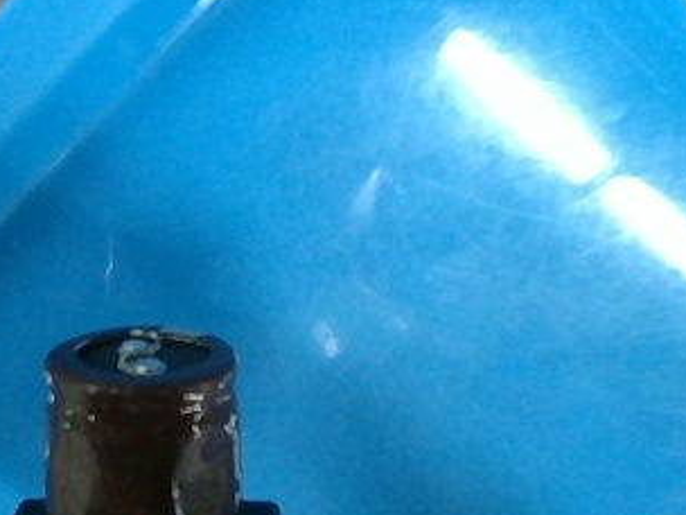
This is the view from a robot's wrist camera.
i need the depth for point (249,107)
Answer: Approximately 0.160 m
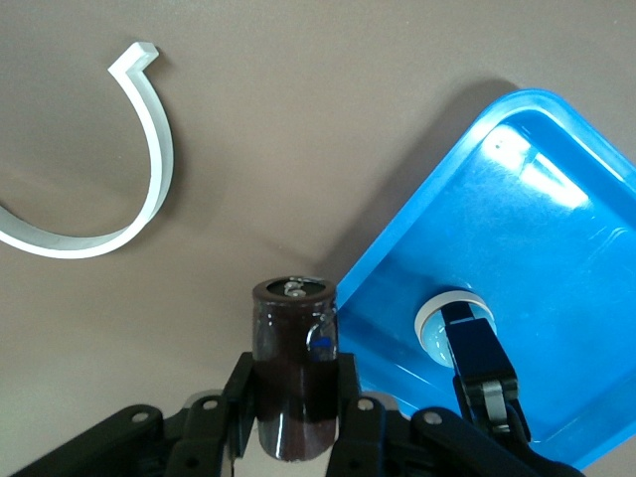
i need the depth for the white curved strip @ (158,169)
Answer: Approximately 0.257 m
